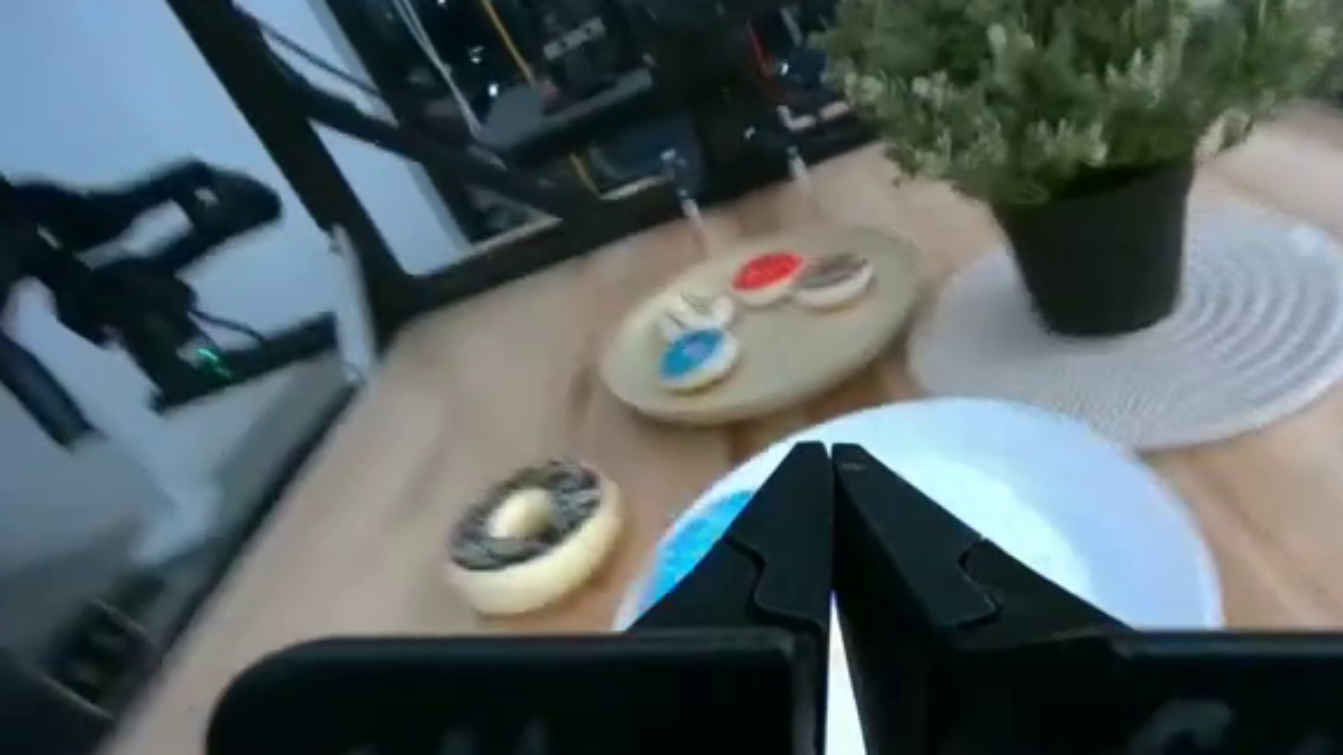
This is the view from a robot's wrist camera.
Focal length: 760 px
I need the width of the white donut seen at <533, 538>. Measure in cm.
approx. 7.6 centimeters
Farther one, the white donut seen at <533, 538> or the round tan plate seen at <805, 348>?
the round tan plate
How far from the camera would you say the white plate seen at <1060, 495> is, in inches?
approx. 10.7 inches
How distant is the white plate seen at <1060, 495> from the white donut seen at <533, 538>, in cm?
approx. 21.9 centimeters
